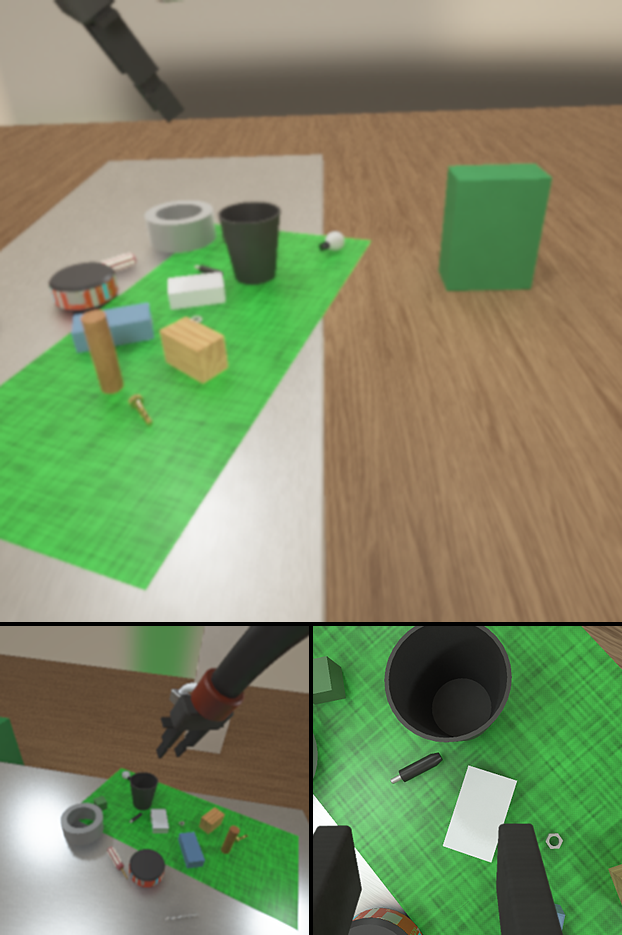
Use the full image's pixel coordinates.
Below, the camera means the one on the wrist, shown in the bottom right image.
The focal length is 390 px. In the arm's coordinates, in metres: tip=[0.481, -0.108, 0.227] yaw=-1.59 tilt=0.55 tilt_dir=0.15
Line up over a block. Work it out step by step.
Block: at (479, 813)
Spot straight below the gripper: (477, 811)
Error right in the image ≈ 0.002 m
Error up in the image ≈ -0.001 m
Image right, in the arm's axes = (cos(yaw), sin(yaw)) = (cos(-1.59), sin(-1.59)) = (-0.019, -1.000)
Image up, in the arm's axes = (-sin(yaw), cos(yaw)) = (1.000, -0.019)
Move = error right × image right + error up × image up = 0.002 × (-0.019, -1.000) + (-0.001) × (1.000, -0.019) = (-0.001, -0.002) m
New position = tip + move = (0.481, -0.108) + (-0.001, -0.002) = (0.480, -0.110) m
Distance to move = √((-0.001)² + (-0.002)²) = 0.002 m
Lined up to begin with (within 0.02 m)? 0.002 < 0.02, so yes
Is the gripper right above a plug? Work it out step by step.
Plug: at (417, 768)
Spot straight below the gripper: (477, 811)
Error right in the image ≈ -0.054 m
Error up in the image ≈ 0.038 m
Image right, in the arm's axes = (cos(yaw), sin(yaw)) = (cos(-1.59), sin(-1.59)) = (-0.019, -1.000)
Image up, in the arm's axes = (-sin(yaw), cos(yaw)) = (1.000, -0.019)
Move = error right × image right + error up × image up = -0.054 × (-0.019, -1.000) + 0.038 × (1.000, -0.019) = (0.039, 0.053) m
New position = tip + move = (0.481, -0.108) + (0.039, 0.053) = (0.520, -0.055) m
Distance to move = √(0.039² + 0.053²) = 0.066 m
Lined up (within 0.02 m)? 0.066 ≥ 0.02, so no
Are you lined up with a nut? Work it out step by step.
Nut: at (559, 843)
Spot straight below the gripper: (477, 811)
Error right in the image ≈ 0.069 m
Error up in the image ≈ -0.028 m
Image right, in the arm's axes = (cos(yaw), sin(yaw)) = (cos(-1.59), sin(-1.59)) = (-0.019, -1.000)
Image up, in the arm's axes = (-sin(yaw), cos(yaw)) = (1.000, -0.019)
Move = error right × image right + error up × image up = 0.069 × (-0.019, -1.000) + (-0.028) × (1.000, -0.019) = (-0.029, -0.068) m
New position = tip + move = (0.481, -0.108) + (-0.029, -0.068) = (0.452, -0.176) m
Distance to move = √((-0.029)² + (-0.068)²) = 0.074 m
Lined up (within 0.02 m)? 0.074 ≥ 0.02, so no
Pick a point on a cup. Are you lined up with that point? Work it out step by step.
Cup: at (448, 679)
Spot straight below the gripper: (477, 811)
Error right in the image ≈ -0.026 m
Error up in the image ≈ 0.119 m
Image right, in the arm's axes = (cos(yaw), sin(yaw)) = (cos(-1.59), sin(-1.59)) = (-0.019, -1.000)
Image up, in the arm's axes = (-sin(yaw), cos(yaw)) = (1.000, -0.019)
Move = error right × image right + error up × image up = -0.026 × (-0.019, -1.000) + 0.119 × (1.000, -0.019) = (0.119, 0.024) m
New position = tip + move = (0.481, -0.108) + (0.119, 0.024) = (0.600, -0.084) m
Distance to move = √(0.119² + 0.024²) = 0.121 m
Lined up (within 0.02 m)? 0.121 ≥ 0.02, so no
